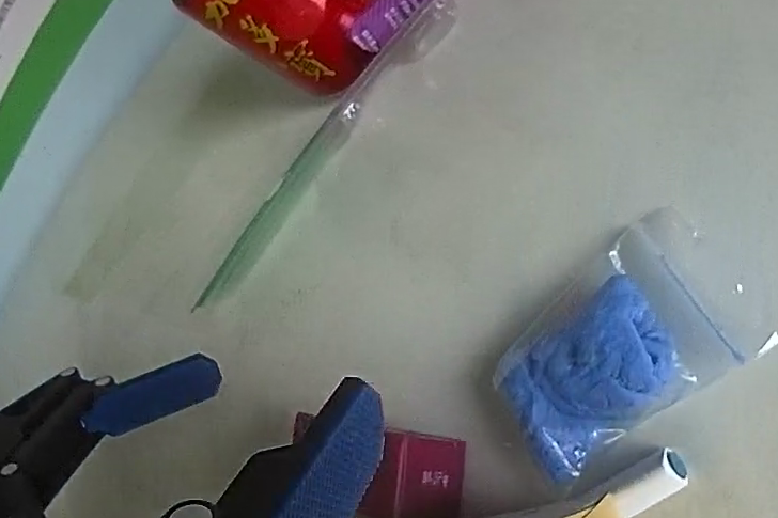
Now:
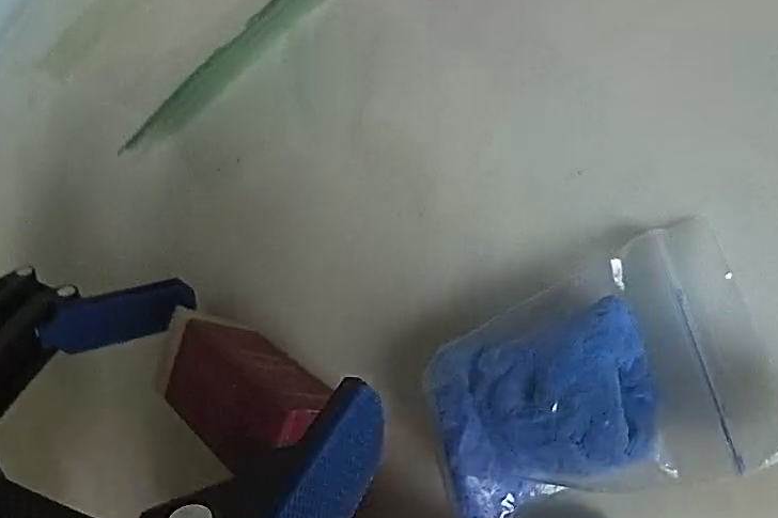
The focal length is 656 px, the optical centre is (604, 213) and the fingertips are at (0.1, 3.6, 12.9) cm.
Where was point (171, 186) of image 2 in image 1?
[244, 330]
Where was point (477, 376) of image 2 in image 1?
[533, 363]
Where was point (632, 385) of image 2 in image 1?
[646, 330]
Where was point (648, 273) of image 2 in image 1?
[636, 252]
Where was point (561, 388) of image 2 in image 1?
[594, 343]
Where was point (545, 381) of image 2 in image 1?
[582, 343]
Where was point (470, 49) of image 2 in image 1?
[467, 148]
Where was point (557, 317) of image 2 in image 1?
[579, 300]
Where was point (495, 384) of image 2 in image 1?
[548, 362]
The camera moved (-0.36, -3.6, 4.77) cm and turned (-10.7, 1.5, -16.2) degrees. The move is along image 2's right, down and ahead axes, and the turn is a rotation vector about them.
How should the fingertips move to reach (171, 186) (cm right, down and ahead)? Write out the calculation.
Match in image 1: (244, 330)
Lens distortion: too large to triangulate
Depth: about 23.5 cm
Right of the camera: about -18.5 cm
Down from the camera: about -1.2 cm
Offset = (right, down, depth) - fingertips = (-18.5, -1.2, 23.5) - (0.1, 3.6, 12.9) = (-18.6, -4.8, 10.6) cm
Would the fingertips close on that exact spot? no
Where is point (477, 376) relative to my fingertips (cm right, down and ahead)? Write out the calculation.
Match in image 1: (533, 363)
Lens distortion: small
Without the rotation = (533, 363) rotated by (10.7, -1.5, 16.2) degrees = (496, 212)
Disparity in y = 212 - 376 = -164 px
Pixels from centre = 212 - 213 = -1 px
Depth = (focal length * move down - pixels from centre * move ahead) / disparity = (656 * (-3.6) - (-1) * 4.77) / (-164) = (-2361.6 - (-4.77)) / (-164) = -2356.83 / (-164) = 14.4 cm
Right of the camera: about -2.9 cm
Down from the camera: about 3.7 cm
Offset = (right, down, depth) - fingertips = (-2.9, 3.7, 14.4) - (0.1, 3.6, 12.9) = (-3.0, 0.1, 1.5) cm
Would the fingertips close on that exact spot? maybe
